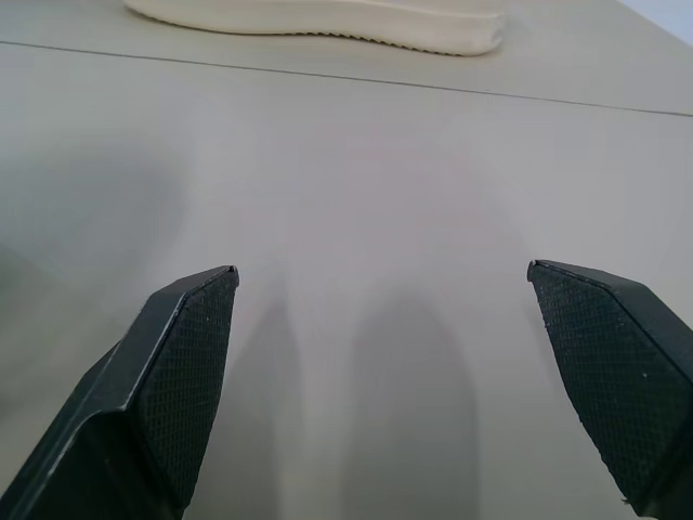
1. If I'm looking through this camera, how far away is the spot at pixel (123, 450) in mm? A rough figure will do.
57 mm
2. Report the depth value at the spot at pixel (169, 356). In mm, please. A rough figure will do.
64 mm
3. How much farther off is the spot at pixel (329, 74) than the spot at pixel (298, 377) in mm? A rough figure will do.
135 mm
